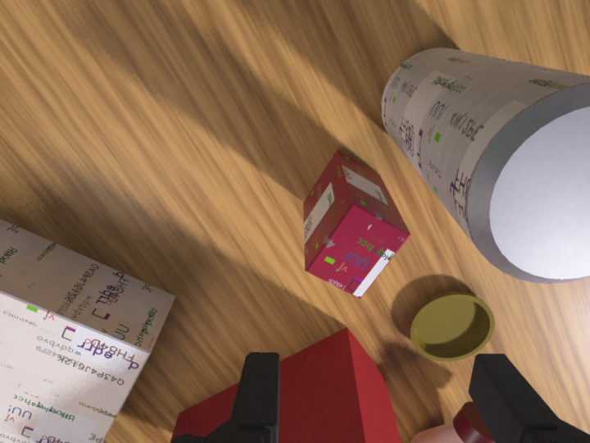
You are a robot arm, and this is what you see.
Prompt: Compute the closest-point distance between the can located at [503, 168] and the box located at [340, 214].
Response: 1.9 centimeters

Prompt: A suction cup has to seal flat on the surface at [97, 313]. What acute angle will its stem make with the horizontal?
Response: 0 degrees

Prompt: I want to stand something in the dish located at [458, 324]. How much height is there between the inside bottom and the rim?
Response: 0.6 centimeters

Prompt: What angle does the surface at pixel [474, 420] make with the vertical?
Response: 0 degrees

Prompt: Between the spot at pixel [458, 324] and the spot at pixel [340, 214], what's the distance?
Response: 15.6 centimeters

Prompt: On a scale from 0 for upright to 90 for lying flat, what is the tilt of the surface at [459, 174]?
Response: 0 degrees

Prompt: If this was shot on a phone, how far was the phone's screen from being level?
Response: 25 degrees

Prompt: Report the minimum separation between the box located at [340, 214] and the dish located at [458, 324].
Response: 7.3 centimeters

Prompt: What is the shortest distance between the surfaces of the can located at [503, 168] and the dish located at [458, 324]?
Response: 9.0 centimeters

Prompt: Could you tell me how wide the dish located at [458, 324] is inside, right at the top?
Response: 4.7 centimeters

